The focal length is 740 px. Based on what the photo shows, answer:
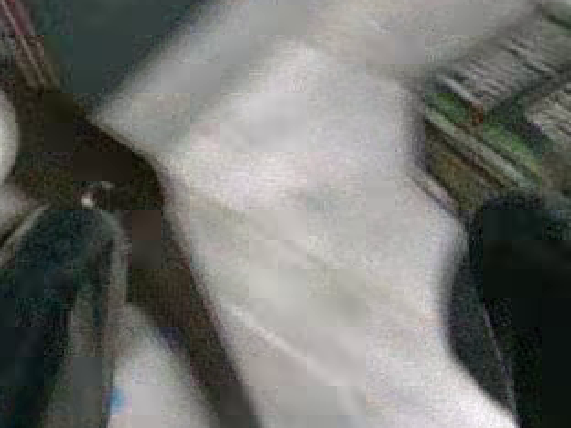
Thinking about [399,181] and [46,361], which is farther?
[399,181]

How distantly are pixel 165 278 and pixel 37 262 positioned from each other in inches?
15.20

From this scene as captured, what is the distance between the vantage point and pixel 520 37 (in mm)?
809

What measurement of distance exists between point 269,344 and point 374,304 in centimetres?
11.9

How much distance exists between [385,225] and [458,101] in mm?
172

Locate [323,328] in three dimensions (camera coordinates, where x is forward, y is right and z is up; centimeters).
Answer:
(80.2, 3.9, -12.1)

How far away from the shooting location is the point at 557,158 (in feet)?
2.289

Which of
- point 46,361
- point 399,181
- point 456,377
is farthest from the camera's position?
point 399,181

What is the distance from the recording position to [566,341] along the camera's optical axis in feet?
0.252

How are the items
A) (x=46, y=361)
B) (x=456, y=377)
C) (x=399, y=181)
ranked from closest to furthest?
(x=46, y=361) < (x=456, y=377) < (x=399, y=181)

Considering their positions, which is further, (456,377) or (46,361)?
(456,377)

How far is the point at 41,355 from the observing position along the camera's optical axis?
0.215 ft

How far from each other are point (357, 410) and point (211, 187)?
326 mm

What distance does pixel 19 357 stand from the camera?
64mm

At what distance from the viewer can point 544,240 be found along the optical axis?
0.275 ft

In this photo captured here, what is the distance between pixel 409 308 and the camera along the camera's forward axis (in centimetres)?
80.1

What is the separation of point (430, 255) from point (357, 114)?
0.721 feet

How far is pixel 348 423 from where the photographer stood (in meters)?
0.742

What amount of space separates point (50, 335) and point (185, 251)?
1.327 ft

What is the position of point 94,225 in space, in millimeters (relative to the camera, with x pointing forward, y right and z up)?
(89, -23, -1)

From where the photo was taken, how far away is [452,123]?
29.71 inches

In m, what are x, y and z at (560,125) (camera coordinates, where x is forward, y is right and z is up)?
(0.720, 0.262, 0.085)
